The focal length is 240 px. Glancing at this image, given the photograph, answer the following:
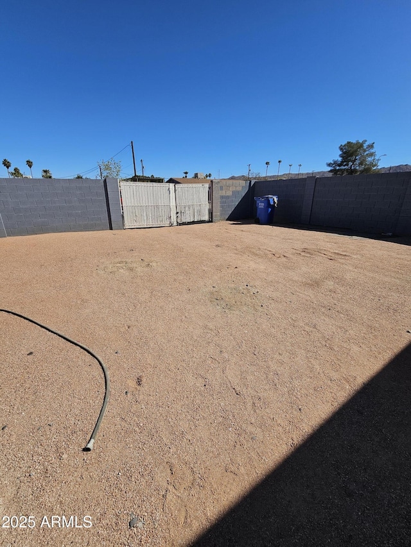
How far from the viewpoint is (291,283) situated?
14.5ft

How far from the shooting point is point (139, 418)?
1.83 m

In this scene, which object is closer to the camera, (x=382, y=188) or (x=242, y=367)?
(x=242, y=367)

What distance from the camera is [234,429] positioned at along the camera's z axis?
69.6 inches

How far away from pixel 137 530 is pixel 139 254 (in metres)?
5.52

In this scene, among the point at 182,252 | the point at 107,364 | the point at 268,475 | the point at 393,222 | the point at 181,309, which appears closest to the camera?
the point at 268,475

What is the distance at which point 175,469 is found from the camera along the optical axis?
1.51m

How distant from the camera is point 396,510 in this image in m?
1.30

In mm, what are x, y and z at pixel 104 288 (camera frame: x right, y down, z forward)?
(-1729, 265, 4109)

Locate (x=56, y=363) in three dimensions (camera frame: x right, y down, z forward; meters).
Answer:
(-1.49, 0.90, 2.39)

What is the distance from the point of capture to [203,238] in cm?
866

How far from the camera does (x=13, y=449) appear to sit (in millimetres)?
1599

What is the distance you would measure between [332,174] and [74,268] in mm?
42970

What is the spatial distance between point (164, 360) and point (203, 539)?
54.9 inches

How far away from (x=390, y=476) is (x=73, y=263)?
19.3 feet

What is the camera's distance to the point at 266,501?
1352 millimetres

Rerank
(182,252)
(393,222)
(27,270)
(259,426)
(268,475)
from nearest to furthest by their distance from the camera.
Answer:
(268,475) → (259,426) → (27,270) → (182,252) → (393,222)

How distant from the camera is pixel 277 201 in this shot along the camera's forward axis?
12500mm

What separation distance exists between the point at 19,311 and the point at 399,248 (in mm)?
9221

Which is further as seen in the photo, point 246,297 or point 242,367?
point 246,297

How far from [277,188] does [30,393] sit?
529 inches

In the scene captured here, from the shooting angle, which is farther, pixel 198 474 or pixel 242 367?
pixel 242 367

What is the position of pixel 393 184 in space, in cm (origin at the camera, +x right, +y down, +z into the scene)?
(696, -331, 884)
